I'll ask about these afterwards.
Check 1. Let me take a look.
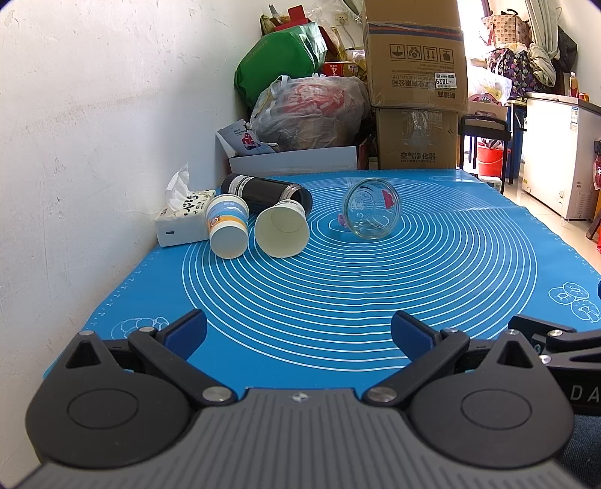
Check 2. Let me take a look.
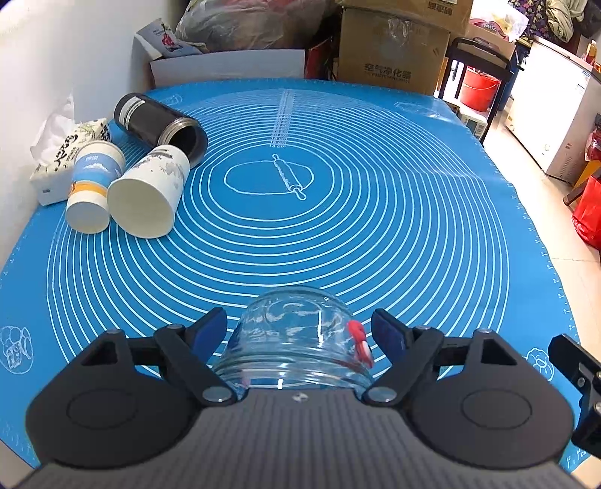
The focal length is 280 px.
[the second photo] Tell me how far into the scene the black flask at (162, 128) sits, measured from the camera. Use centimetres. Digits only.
26.1
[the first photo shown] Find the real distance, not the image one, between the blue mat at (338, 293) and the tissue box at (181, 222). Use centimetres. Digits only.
27.3
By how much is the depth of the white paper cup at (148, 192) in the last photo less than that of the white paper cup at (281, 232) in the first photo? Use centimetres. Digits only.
14.8
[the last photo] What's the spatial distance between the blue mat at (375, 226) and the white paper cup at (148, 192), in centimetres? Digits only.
20.2
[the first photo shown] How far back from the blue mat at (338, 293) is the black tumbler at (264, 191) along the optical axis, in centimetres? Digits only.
17.1
